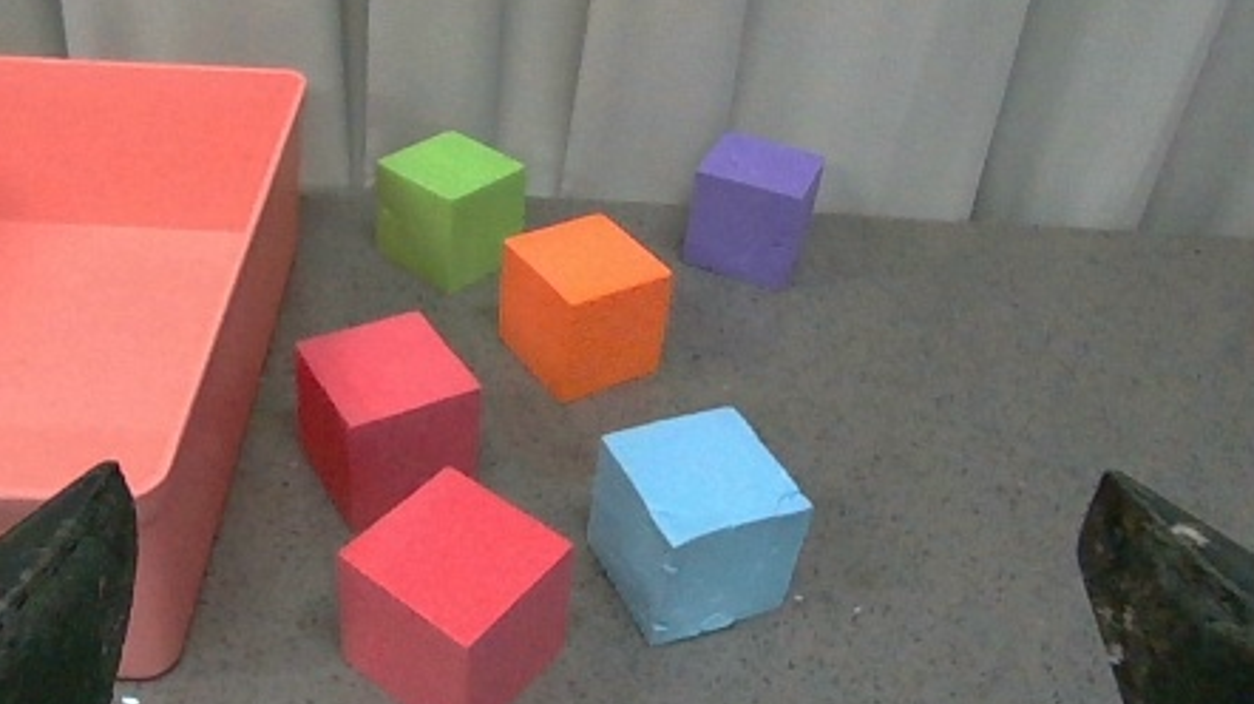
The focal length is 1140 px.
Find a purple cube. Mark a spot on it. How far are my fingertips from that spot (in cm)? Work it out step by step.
Where the fingertips would meet: pixel (609, 506), depth: about 10.2 cm
Purple cube: pixel (758, 185), depth: about 62.7 cm
Forward = object depth - fingertip depth = 62.7 - 10.2 = 52.5 cm
Right of the fingertips: about 13.6 cm
Down from the fingertips: about -8.2 cm
Distance = sqrt(forward^2 + right^2 + down^2) = sqrt(52.5^2 + 13.6^2 + (-8.2)^2) = 54.8 cm
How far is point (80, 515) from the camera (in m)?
0.089
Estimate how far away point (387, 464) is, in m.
0.463
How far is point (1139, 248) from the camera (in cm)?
71.9
